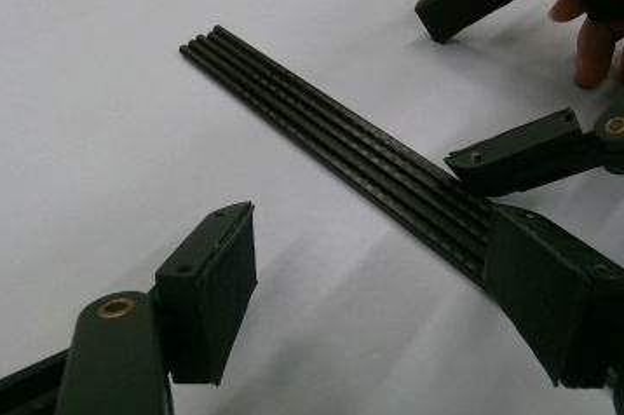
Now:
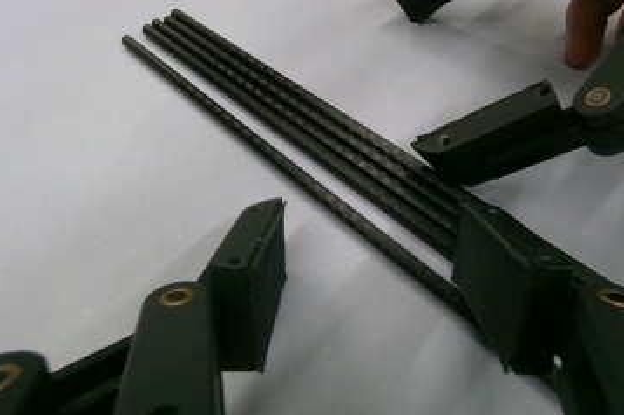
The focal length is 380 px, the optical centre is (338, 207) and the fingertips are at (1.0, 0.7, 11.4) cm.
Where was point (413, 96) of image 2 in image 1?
[440, 113]
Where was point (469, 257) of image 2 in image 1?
[505, 264]
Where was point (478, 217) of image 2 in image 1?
[517, 222]
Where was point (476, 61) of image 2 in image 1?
[496, 81]
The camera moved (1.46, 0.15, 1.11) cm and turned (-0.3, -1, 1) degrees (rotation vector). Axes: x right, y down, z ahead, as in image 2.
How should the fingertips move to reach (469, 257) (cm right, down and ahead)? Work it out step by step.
Same point in image 1: (505, 264)
Lens distortion: small
With the camera's turn undone = (505, 264) rotated by (0.3, 1, -1) degrees = (514, 259)
Disparity in x = 514 - 469 = 45 px
Pixels from centre = 514 - 338 = 176 px
Depth = (focal length * move right - pixels from centre * move ahead) / disparity = (380 * 1.46 - 176 * 1.11) / 45 = (554.8 - 195.36) / 45 = 359.44 / 45 = 8.0 cm
Right of the camera = (x - centre x) * depth / focal length = (469 - 338) * 8.0 / 380 = 2.8 cm
Down from the camera = (y - centre y) * depth / focal length = (257 - 207) * 8.0 / 380 = 1.1 cm
Offset = (right, down, depth) - fingertips = (2.8, 1.1, 8.0) - (1.0, 0.7, 11.4) = (1.8, 0.4, -3.4) cm
Between the fingers? maybe
